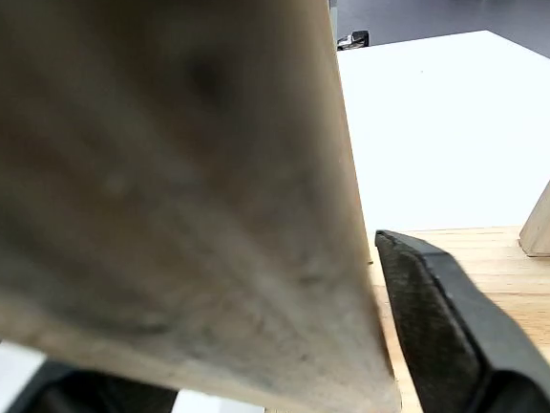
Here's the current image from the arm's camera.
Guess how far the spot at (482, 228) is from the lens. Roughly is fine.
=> It's 24 cm away.
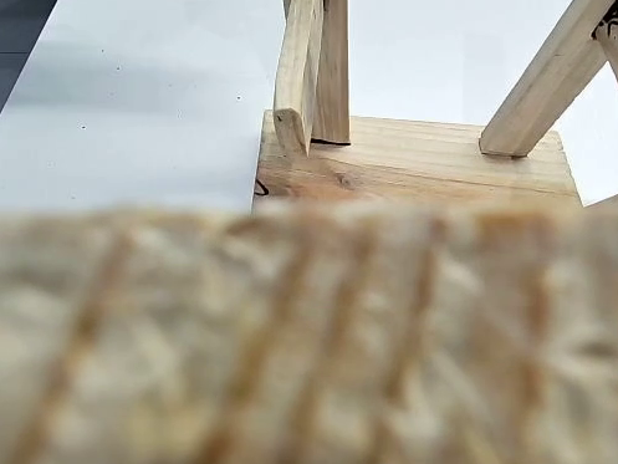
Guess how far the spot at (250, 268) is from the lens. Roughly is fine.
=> It's 8 cm away.
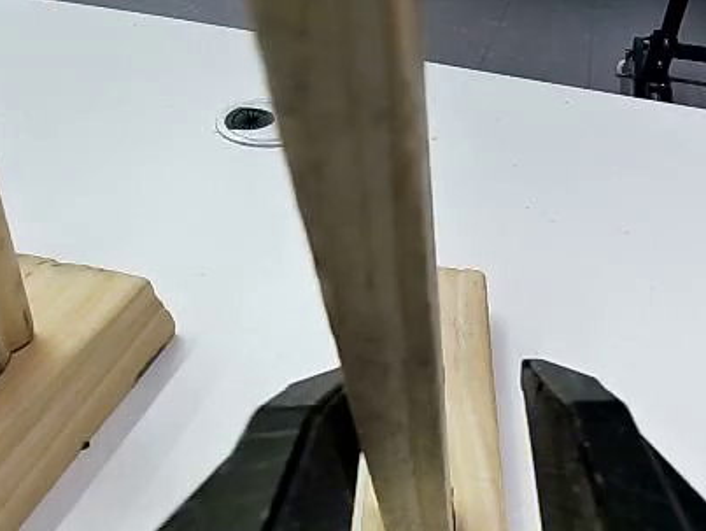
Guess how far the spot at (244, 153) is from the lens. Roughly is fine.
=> It's 31 cm away.
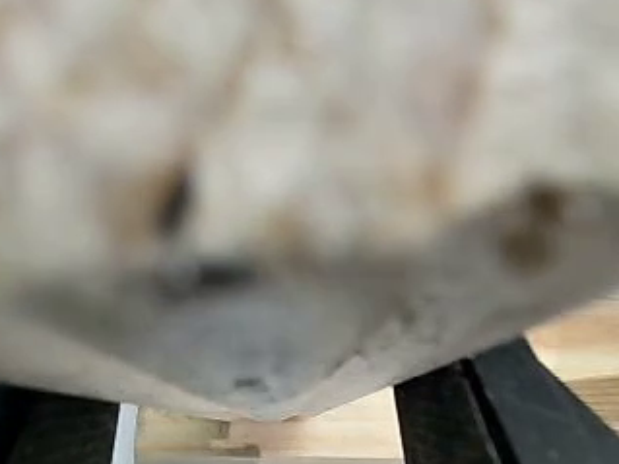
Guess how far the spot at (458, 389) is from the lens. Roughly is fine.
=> It's 7 cm away.
